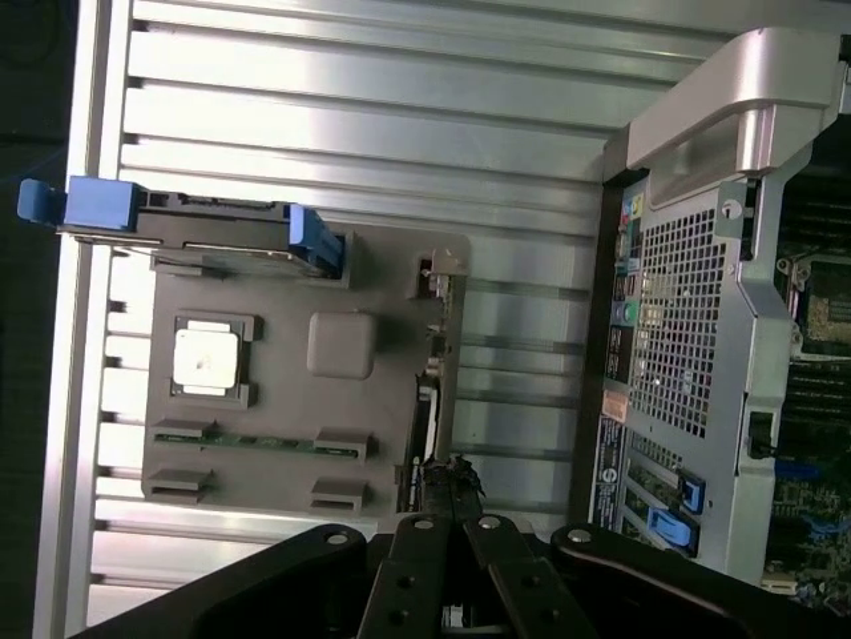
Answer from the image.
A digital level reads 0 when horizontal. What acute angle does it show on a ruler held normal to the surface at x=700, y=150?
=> 3°
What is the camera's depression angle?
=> 88°
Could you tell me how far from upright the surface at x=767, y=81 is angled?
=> 72°
